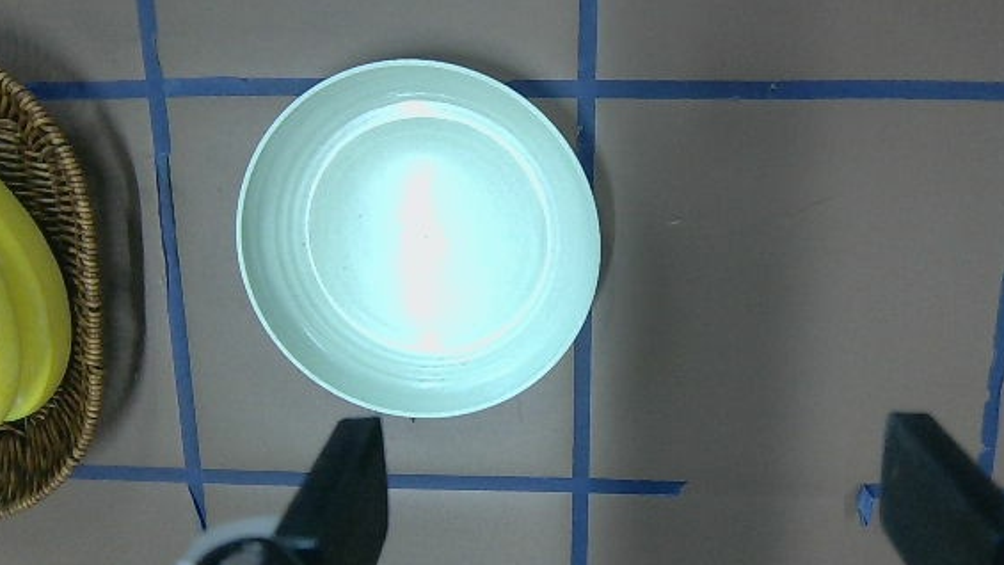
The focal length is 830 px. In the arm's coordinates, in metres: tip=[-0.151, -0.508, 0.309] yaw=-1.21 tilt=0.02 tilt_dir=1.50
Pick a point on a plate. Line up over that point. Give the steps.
Plate: pixel (418, 237)
Going straight down, the gripper lands at: (616, 196)
Offset right in the image ≈ -0.109 m
Offset up in the image ≈ -0.021 m
Image right, in the arm's axes = (cos(yaw), sin(yaw)) = (cos(-1.21), sin(-1.21)) = (0.353, -0.936)
Image up, in the arm's axes = (-sin(yaw), cos(yaw)) = (0.936, 0.353)
Move = offset right · image right + offset up · image up = -0.109 · (0.353, -0.936) + (-0.021) · (0.936, 0.353) = (-0.058, 0.095) m
New position = tip + move = (-0.151, -0.508) + (-0.058, 0.095) = (-0.209, -0.413) m
Distance to move = √((-0.058)² + 0.095²) = 0.111 m
Already lined up (within 0.02 m)? 0.111 ≥ 0.02, so no
